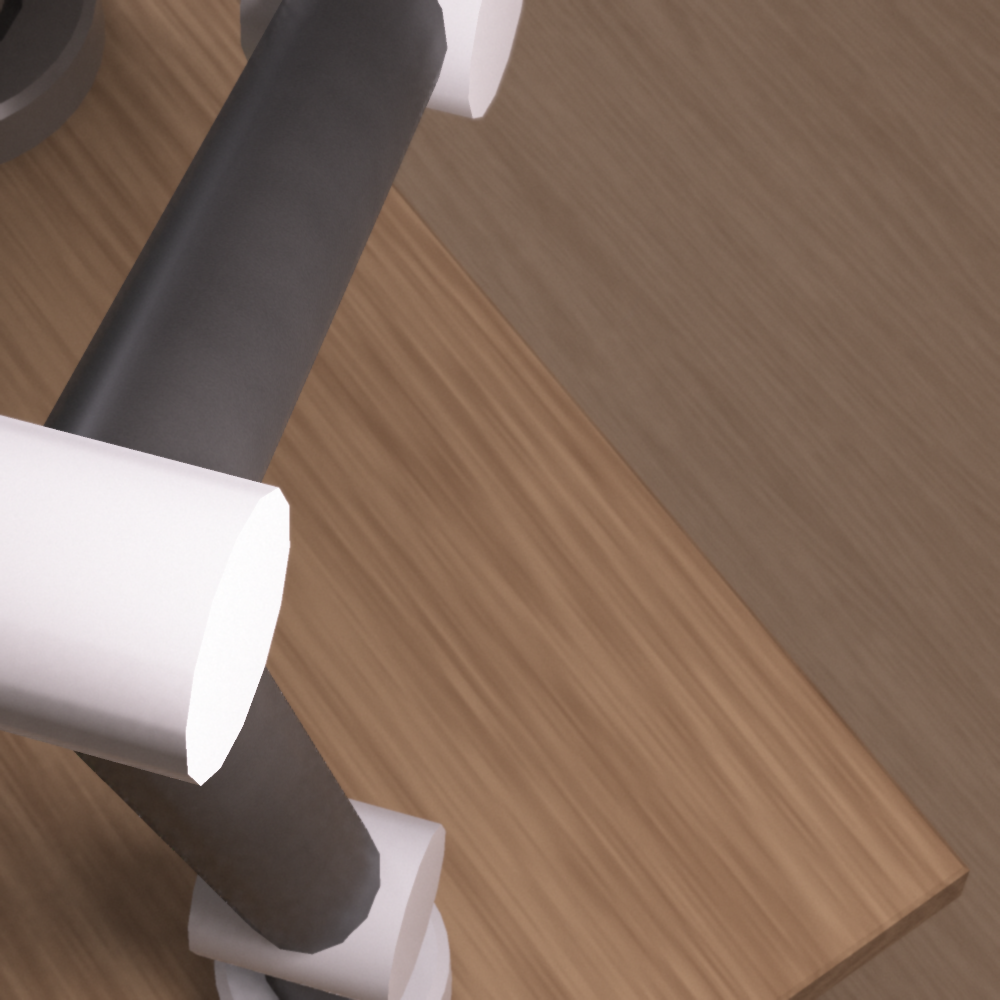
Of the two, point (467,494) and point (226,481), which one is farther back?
point (467,494)
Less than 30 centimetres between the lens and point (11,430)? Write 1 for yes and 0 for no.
0
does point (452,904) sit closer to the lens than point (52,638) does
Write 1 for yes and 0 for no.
0
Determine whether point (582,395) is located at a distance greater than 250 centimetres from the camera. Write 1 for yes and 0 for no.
0
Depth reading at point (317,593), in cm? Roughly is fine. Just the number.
107
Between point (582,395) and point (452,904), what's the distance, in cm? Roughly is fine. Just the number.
87
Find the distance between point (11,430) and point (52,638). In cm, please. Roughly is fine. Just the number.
5
